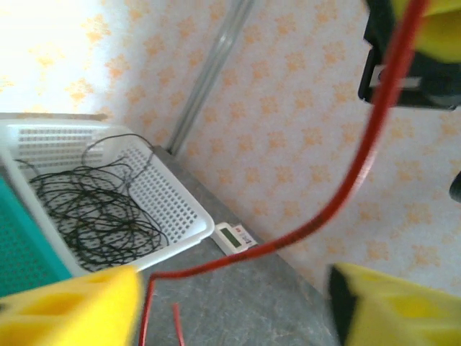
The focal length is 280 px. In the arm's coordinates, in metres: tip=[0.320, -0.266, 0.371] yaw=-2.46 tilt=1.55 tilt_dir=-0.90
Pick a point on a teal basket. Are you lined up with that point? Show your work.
Teal basket: pixel (31, 266)
Going straight down, the gripper lands: below the image
Offset right in the image ~ -0.125 m
Offset up in the image ~ 0.176 m
Image right, in the arm's axes = (cos(yaw), sin(yaw)) = (cos(-2.46), sin(-2.46)) = (-0.777, -0.630)
Image up, in the arm's axes = (-sin(yaw), cos(yaw)) = (0.630, -0.777)
Move = offset right * image right + offset up * image up = -0.125 * (-0.777, -0.630) + 0.176 * (0.630, -0.777) = (0.208, -0.058) m
Goal = tip + move = (0.320, -0.266) + (0.208, -0.058) = (0.528, -0.324) m
Distance to move = sqrt(0.208**2 + (-0.058)**2) = 0.216 m
Lined up (within 0.02 m)? 0.216 >= 0.02, so no
